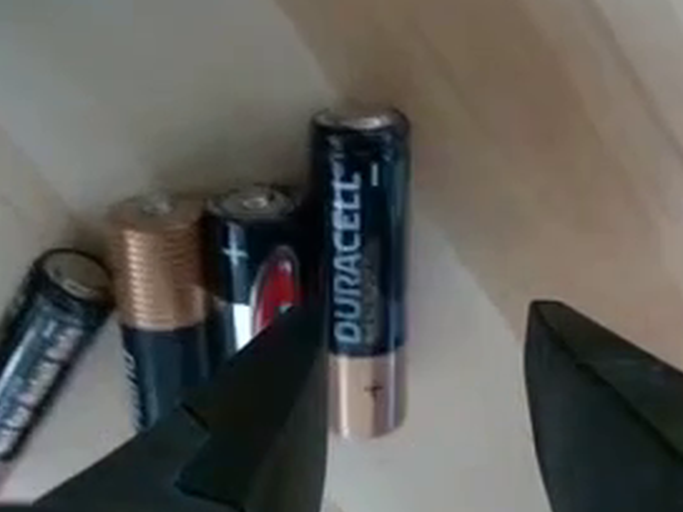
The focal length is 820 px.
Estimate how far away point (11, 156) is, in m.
0.120
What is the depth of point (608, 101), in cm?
11.6
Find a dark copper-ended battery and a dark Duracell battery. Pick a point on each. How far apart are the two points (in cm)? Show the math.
Dark copper-ended battery: pixel (59, 312), depth ≈ 11.7 cm
Dark Duracell battery: pixel (360, 134), depth ≈ 10.5 cm
Offset across the image ≈ 4.9 cm
Depth offset = 11.7 − 10.5 = 1.2 cm
Total distance = √(offset across the image² + depth offset²) = √(4.9² + 1.2²) = 5.0 cm
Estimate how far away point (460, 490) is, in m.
0.142
